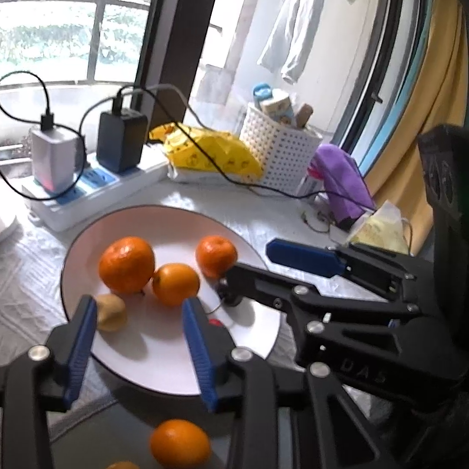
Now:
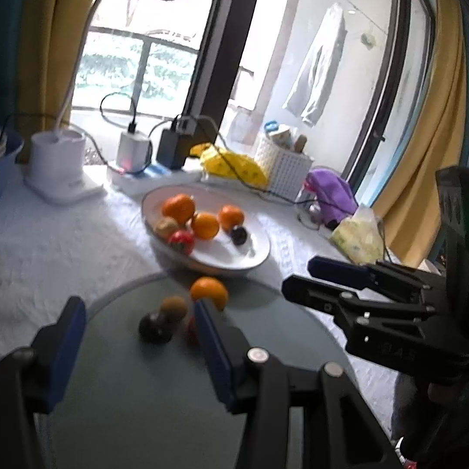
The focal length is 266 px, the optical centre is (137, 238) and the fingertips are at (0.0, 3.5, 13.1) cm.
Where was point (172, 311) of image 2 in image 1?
out of view
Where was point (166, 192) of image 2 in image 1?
[110, 225]
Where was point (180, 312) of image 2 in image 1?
out of view
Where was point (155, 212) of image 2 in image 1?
[92, 270]
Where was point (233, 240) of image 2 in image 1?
[222, 300]
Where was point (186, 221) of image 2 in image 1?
[144, 284]
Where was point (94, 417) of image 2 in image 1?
out of view
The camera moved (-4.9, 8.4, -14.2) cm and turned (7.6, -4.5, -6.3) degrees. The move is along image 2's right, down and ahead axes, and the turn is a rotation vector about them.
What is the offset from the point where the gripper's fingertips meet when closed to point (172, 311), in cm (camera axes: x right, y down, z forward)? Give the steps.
In image 1: out of view, so can't triangulate
Depth by eye ≈ 21.8 cm
Right of the camera ≈ 2.9 cm
Down from the camera ≈ 6.2 cm
From the fingertips = (right, down, depth) - fingertips = (2.9, 6.2, 21.8) - (0.0, 3.5, 13.1) = (2.9, 2.7, 8.7) cm
Between the fingers? no
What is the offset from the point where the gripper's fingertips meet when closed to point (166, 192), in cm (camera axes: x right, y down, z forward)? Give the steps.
In image 1: (110, 225)
Lens distortion: small
Corrected for the turn = (110, 225) rotated by (-7.6, 4.5, 6.3) degrees = (131, 259)
Parallax in y = 259 - 192 = 67 px
Pixels from centre = 259 - 238 = 21 px
Depth = (focal length · move down - pixels from centre · move ahead) / parallax = (266 · 8.4 - 21 · (-14.2)) / 67 = (2234.4 - (-298.2)) / 67 = 2532.6 / 67 = 37.8 cm
Right of the camera = (x - centre x) · depth / focal length = (166 - 137) · 37.8 / 266 = 4.1 cm
Down from the camera = (y - centre y) · depth / focal length = (192 - 238) · 37.8 / 266 = -6.5 cm
From the fingertips = (right, down, depth) - fingertips = (4.1, -6.5, 37.8) - (0.0, 3.5, 13.1) = (4.1, -10.0, 24.7) cm
Between the fingers? no
